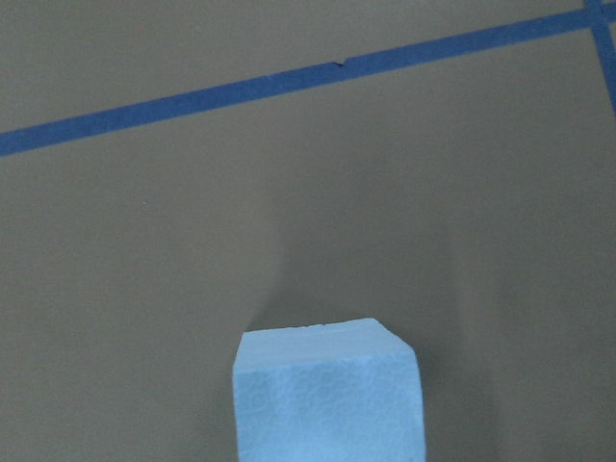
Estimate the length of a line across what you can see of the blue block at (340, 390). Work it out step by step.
True size ≈ 6.0 cm
Edges: (233, 390), (422, 390)
Size in pixels = 422 - 233 = 189 px
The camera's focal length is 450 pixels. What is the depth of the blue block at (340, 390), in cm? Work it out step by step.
Depth = focal length * true size / size in pixels = 450 * 6.0 / 189 = 14.3 cm
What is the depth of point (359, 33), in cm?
21.0
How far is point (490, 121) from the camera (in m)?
0.216
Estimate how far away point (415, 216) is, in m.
0.211
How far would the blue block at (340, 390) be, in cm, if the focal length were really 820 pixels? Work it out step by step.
Depth = focal length * true size / size in pixels = 820 * 6.0 / 189 = 26.0 cm
